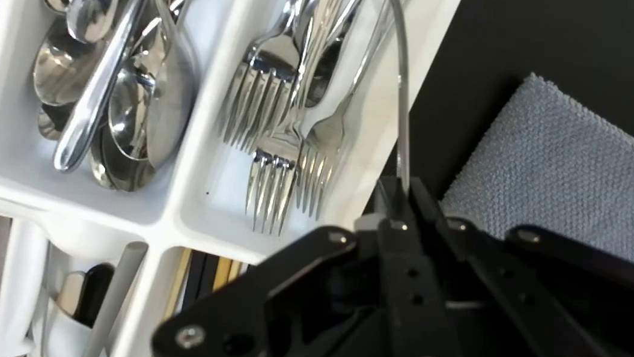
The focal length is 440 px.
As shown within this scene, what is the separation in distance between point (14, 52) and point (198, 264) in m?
0.145

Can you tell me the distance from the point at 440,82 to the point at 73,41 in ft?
0.685

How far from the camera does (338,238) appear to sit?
4.69 inches

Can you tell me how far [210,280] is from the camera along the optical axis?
276mm

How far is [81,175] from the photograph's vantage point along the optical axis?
243 millimetres

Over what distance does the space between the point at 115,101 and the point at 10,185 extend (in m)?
0.063

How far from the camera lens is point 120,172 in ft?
0.791

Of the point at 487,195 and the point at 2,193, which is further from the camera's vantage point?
the point at 487,195

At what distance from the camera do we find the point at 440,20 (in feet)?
0.617

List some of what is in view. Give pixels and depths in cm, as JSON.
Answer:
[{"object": "folded blue-grey cloth", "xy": [588, 186], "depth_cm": 30.2}]

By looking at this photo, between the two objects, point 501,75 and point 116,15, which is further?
point 501,75

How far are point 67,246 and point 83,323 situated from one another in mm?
54

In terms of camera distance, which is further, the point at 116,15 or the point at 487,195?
the point at 487,195

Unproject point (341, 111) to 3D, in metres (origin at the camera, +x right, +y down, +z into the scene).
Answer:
(0.014, -0.040, 0.262)

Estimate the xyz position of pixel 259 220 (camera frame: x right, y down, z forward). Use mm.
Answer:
(-35, 26, 269)

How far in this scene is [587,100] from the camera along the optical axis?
300 millimetres

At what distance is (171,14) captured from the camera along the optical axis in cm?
23.1

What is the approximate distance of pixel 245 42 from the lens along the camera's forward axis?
23.2cm
